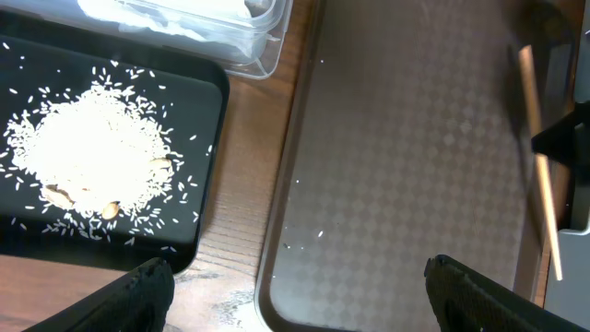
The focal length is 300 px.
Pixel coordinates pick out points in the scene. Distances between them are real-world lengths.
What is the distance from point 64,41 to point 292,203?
25.4cm

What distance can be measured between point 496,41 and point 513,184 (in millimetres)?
164

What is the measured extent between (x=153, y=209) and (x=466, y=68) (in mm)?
361

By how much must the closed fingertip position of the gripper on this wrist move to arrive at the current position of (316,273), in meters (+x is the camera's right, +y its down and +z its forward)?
(0.020, 0.074, 0.207)

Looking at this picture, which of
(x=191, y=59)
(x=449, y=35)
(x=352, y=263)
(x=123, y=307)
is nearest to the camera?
(x=123, y=307)

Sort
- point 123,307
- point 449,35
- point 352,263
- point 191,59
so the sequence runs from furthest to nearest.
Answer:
point 449,35
point 352,263
point 191,59
point 123,307

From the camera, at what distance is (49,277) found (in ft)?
0.879

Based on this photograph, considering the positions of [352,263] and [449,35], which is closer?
[352,263]

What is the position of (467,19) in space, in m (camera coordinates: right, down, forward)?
(0.192, -0.165, 0.334)

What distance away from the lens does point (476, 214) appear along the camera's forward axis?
0.331m

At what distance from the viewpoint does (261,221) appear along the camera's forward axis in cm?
29.6

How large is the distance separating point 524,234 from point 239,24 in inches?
14.57

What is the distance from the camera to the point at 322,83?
12.11 inches

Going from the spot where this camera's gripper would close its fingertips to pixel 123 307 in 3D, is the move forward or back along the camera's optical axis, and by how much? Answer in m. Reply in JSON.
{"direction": "back", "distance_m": 0.025}

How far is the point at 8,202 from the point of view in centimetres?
26.3

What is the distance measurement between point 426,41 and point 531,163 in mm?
186

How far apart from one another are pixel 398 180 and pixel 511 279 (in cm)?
17.6

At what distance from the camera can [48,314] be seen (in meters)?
0.267

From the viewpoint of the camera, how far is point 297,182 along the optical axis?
302 millimetres

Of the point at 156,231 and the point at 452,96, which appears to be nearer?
the point at 156,231

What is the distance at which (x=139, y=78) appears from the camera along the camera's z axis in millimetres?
281

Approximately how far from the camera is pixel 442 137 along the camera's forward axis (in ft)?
1.072

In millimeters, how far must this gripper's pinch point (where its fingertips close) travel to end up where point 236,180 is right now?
208

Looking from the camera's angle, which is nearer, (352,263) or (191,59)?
(191,59)

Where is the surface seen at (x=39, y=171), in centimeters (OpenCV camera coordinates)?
(-23.3, 0.4, 26.7)

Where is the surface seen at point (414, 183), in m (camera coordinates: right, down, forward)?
(0.125, 0.019, 0.321)

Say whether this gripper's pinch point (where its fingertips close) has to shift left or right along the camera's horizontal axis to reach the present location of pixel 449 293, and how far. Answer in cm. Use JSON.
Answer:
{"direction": "right", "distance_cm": 4.3}
